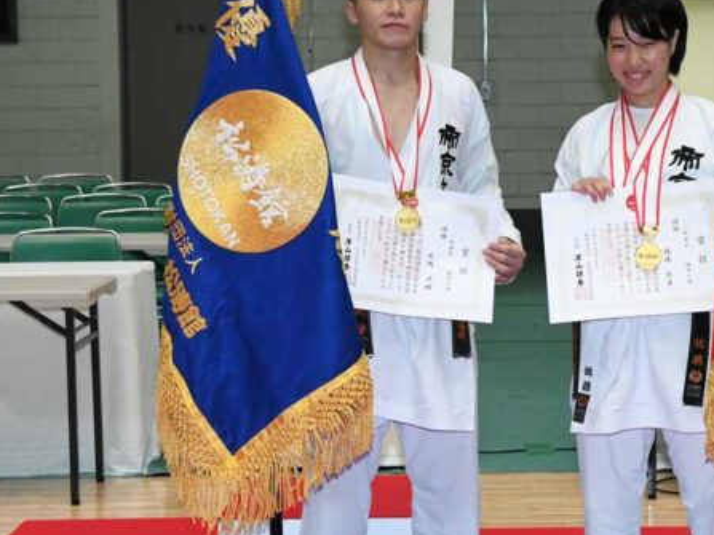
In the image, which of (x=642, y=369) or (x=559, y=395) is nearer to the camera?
(x=642, y=369)

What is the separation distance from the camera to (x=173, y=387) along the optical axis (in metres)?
3.48

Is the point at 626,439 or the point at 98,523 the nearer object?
the point at 626,439

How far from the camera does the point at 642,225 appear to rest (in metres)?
3.37

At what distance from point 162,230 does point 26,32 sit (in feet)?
25.4

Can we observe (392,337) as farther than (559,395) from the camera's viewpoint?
No

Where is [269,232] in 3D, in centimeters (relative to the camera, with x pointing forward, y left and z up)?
(336, 18, 7)

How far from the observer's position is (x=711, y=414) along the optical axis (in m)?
3.21

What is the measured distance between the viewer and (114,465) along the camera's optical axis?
6065mm

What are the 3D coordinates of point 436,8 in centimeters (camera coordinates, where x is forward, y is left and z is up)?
(584, -29, 94)

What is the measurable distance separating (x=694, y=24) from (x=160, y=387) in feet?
47.8

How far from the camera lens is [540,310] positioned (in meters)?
9.83

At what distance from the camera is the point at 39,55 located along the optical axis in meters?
15.0

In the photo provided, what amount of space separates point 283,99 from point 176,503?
246 cm

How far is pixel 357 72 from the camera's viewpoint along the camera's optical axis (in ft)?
11.5

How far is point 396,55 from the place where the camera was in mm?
3495

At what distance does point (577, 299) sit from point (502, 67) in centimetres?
1151

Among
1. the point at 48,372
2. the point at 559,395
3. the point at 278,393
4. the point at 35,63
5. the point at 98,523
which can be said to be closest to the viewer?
the point at 278,393

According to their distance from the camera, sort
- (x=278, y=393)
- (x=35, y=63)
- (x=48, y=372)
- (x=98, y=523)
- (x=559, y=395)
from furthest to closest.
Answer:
(x=35, y=63) → (x=559, y=395) → (x=48, y=372) → (x=98, y=523) → (x=278, y=393)

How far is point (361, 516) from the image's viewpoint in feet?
11.7

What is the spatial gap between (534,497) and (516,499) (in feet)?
0.20

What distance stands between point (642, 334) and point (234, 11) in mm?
1102

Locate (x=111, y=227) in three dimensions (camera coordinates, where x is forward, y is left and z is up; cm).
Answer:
(807, 121, 20)
